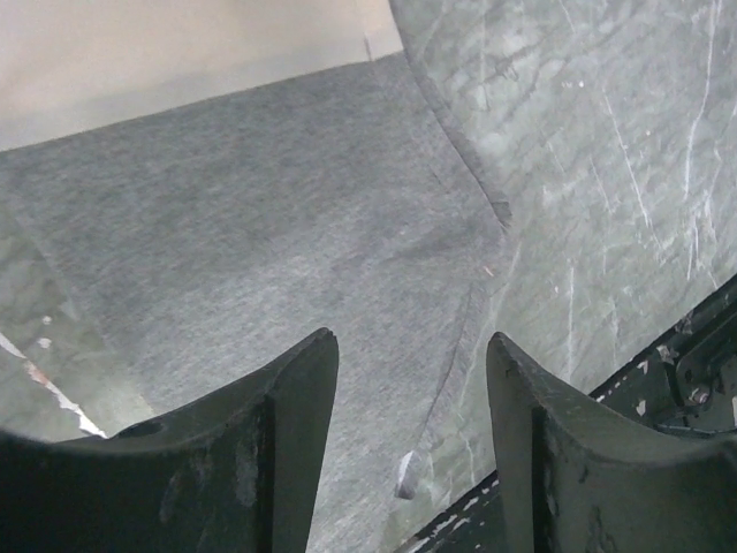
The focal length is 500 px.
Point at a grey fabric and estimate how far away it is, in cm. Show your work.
Location: (243, 219)
Edge pixels: (138, 382), (454, 150)
Apparent size = √((454 - 138)² + (382 - 150)²) = 392 px
Real size ≈ 16.7 cm
Distance = focal length · real size / apparent size = 500 · 16.7 / 392 = 21.3 cm
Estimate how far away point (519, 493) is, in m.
0.097
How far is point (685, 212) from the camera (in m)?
0.311
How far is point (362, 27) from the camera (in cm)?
20.2
